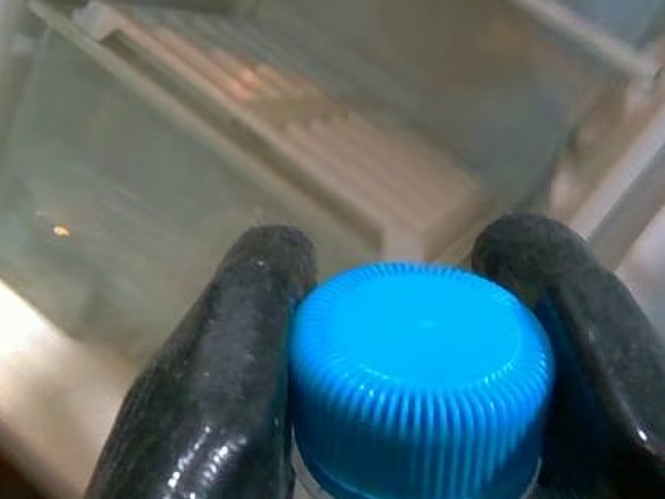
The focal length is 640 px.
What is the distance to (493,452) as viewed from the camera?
0.064m

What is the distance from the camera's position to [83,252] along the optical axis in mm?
500

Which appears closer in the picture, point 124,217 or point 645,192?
point 645,192

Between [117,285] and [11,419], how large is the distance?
11.3 cm

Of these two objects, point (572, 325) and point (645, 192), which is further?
point (645, 192)

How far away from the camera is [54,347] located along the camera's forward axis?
0.504 m

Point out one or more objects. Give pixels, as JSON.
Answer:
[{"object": "blue-capped water bottle", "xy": [418, 385]}]

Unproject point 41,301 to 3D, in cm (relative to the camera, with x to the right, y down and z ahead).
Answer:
(-23.1, 4.1, 52.4)

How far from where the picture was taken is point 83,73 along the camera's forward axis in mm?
449

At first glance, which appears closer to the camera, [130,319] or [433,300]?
[433,300]

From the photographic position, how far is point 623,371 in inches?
2.46

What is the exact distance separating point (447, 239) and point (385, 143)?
128 mm

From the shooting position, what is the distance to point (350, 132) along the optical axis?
484 mm

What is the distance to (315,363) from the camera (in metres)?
0.069

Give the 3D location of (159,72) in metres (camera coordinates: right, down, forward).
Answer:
(-0.116, -0.119, 0.429)

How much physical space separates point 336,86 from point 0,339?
339mm

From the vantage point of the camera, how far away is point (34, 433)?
1.462 ft

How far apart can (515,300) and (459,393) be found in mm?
18
